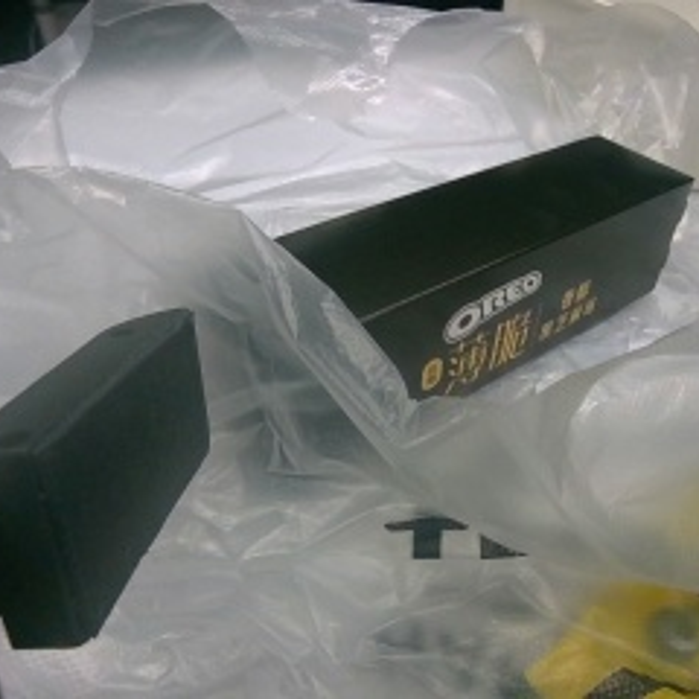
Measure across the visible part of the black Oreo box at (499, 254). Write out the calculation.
Actual size ~ 6.9 cm
Opposite edges: (473, 175), (535, 360)
Size in pixels = sqrt((535 - 473)**2 + (360 - 175)**2) = 195 px
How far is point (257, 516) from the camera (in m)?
0.151
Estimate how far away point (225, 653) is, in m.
0.144
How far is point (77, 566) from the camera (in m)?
0.065
